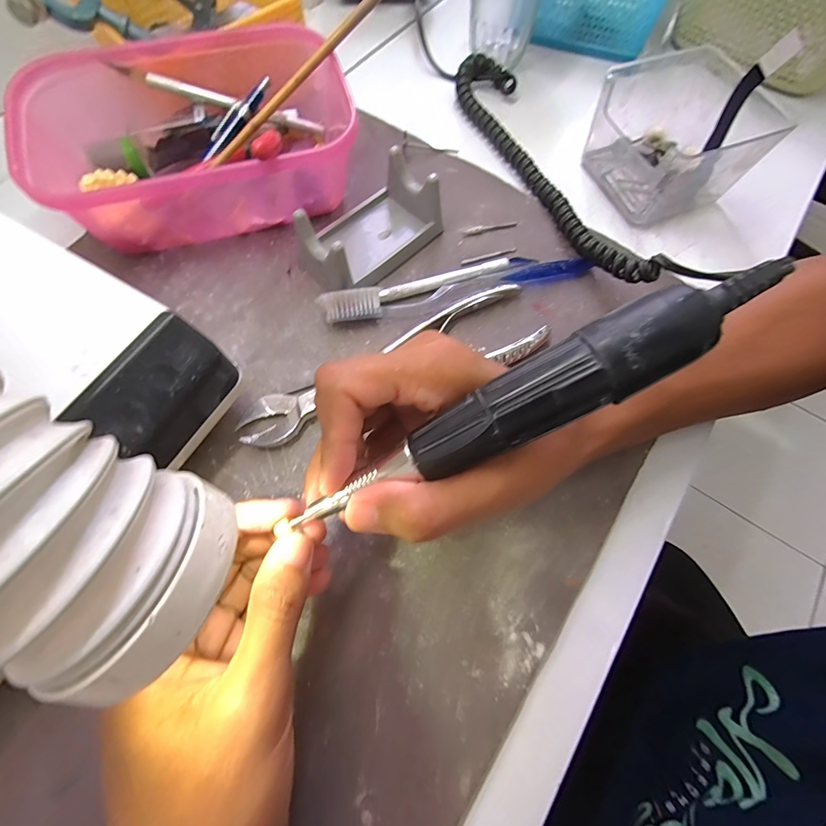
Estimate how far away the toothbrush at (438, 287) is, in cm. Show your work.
Edge pixels: (323, 313), (587, 260)
Actual size parallel to the image plane: about 18.0 cm
Size in the image = sqrt((587 - 323)^2 + (313 - 260)^2) = 269 px
Focal length: about 400 px
Depth = focal length * actual size / size in the image = 400 * 18.0 / 269 = 26.8 cm
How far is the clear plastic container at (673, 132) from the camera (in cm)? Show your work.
Edge pixels: (604, 194), (740, 66)
Actual size parallel to the image plane: about 14.1 cm
Size in the image = sqrt((740 - 604)^2 + (194 - 66)^2) = 187 px
Depth = focal length * actual size / size in the image = 400 * 14.1 / 187 = 30.2 cm
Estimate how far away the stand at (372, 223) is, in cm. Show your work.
Edge pixels: (303, 268), (438, 179)
Actual size parallel to the image plane: about 11.0 cm
Size in the image = sqrt((438 - 303)^2 + (268 - 179)^2) = 162 px
Depth = focal length * actual size / size in the image = 400 * 11.0 / 162 = 27.2 cm
